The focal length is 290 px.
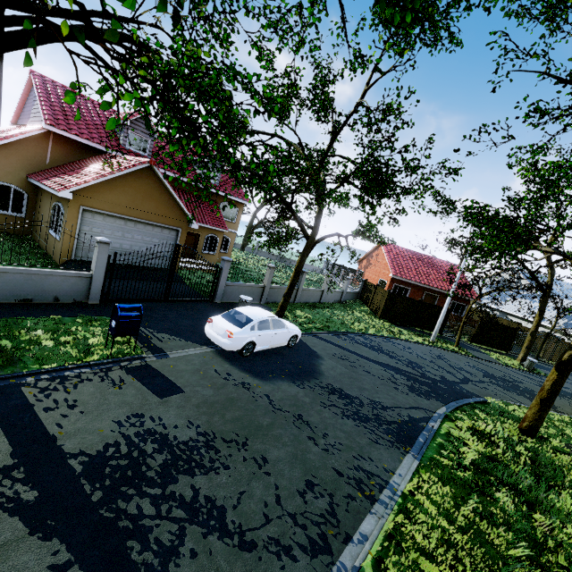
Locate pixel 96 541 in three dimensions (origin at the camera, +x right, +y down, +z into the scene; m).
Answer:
(-2.54, 3.43, 3.84)

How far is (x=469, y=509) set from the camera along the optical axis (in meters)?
6.14

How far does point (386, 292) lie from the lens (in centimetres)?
2462

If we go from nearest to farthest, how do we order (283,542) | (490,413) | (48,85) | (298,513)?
(283,542)
(298,513)
(490,413)
(48,85)

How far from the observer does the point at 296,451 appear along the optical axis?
6543 mm

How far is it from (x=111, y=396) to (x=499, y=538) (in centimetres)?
871

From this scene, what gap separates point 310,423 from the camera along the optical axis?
7.73m

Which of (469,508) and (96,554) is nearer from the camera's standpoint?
(96,554)

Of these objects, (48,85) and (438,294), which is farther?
(438,294)

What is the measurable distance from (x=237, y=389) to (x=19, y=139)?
1801 cm

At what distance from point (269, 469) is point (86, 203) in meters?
13.9

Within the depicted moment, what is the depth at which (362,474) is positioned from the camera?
648 centimetres

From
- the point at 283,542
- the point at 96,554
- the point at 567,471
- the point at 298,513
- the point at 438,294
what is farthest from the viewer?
the point at 438,294

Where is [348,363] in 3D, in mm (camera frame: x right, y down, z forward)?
(2776, 3455, 12781)

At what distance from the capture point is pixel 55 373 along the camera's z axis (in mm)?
6777

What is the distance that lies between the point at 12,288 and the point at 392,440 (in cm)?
1242

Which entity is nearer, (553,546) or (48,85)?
(553,546)

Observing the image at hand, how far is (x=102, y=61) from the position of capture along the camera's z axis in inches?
197

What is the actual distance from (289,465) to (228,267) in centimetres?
1081

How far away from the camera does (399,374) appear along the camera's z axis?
13.2 metres

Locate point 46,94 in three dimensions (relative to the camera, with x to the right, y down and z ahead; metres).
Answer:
(-14.22, -11.36, 16.95)

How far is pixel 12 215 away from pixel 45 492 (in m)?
17.9

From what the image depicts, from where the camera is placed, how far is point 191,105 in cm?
503
